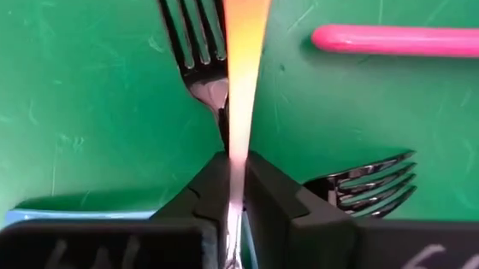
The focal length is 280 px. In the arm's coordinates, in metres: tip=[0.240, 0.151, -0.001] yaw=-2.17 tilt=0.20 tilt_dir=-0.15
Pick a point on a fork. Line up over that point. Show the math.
Fork: at (204, 76)
Where the gripper would land: (237, 163)
Gap right in the picture ≈ -0.012 m
Gap up in the picture ≈ 0.034 m
Picture right, in the arm's axes = (cos(yaw), sin(yaw)) = (cos(-2.17), sin(-2.17)) = (-0.564, -0.826)
Picture up, in the arm's axes = (-sin(yaw), cos(yaw)) = (0.826, -0.564)
Move = gap right · picture right + gap up · picture up = -0.012 · (-0.564, -0.826) + 0.034 · (0.826, -0.564) = (0.035, -0.009) m
Target = tip + move = (0.240, 0.151) + (0.035, -0.009) = (0.275, 0.142) m
Distance to move = √(0.035² + (-0.009)²) = 0.036 m
Lined up already (within 0.02 m)? 0.036 ≥ 0.02, so no
